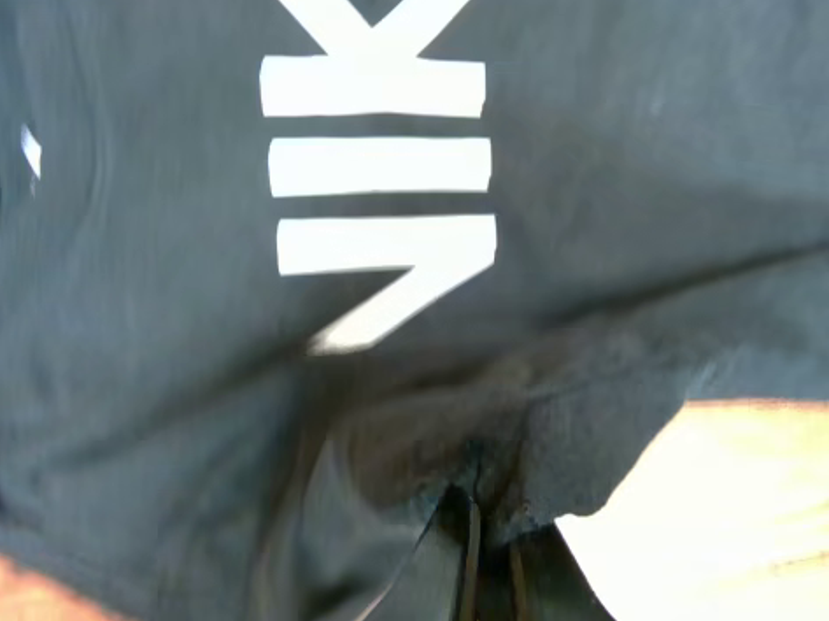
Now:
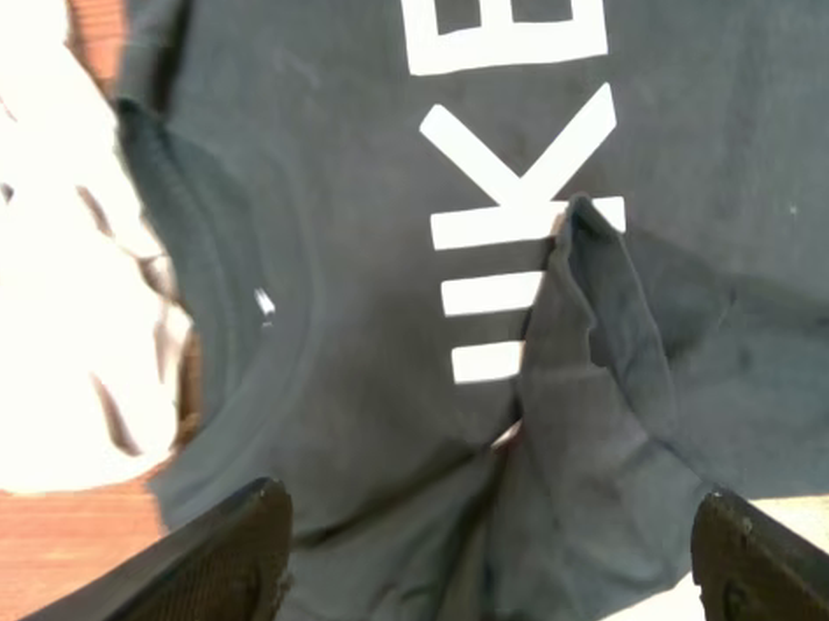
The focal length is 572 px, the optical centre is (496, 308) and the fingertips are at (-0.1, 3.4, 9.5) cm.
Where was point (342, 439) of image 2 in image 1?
[132, 330]
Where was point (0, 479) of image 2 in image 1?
out of view
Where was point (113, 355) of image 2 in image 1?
out of view
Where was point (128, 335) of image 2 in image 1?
out of view
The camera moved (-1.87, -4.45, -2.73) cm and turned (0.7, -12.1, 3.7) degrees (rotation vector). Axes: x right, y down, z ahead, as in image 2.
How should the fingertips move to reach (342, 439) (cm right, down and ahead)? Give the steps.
In image 1: (132, 330)
Lens distortion: small
Without the rotation = (132, 330) rotated by (-0.7, 12.1, -3.7) degrees = (285, 352)
Disparity in y = 352 − 439 = -87 px
Pixels from centre = 352 − 308 = 44 px
Depth = (focal length × move down − pixels from centre × move ahead) ÷ disparity = (572 × (-4.45) − 44 × (-2.73)) ÷ (-87) = (-2545.4 − (-120.12)) ÷ (-87) = -2425.28 ÷ (-87) = 27.9 cm
Right of the camera = (x − centre x) × depth ÷ focal length = (342 − 496) × 27.9 ÷ 572 = -7.5 cm
Down from the camera = (y − centre y) × depth ÷ focal length = (439 − 308) × 27.9 ÷ 572 = 6.4 cm
From the fingertips = (right, down, depth) − fingertips = (-7.5, 6.4, 27.9) − (-0.1, 3.4, 9.5) = (-7.4, 3.0, 18.4) cm
Between the fingers? no
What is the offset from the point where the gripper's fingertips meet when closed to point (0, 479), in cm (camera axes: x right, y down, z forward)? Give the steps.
In image 1: out of view, so can't triangulate
Depth ≈ 24.3 cm
Right of the camera ≈ -21.4 cm
Down from the camera ≈ 7.4 cm
From the fingertips = (right, down, depth) − fingertips = (-21.4, 7.4, 24.3) − (-0.1, 3.4, 9.5) = (-21.3, 4.0, 14.8) cm
Between the fingers? no
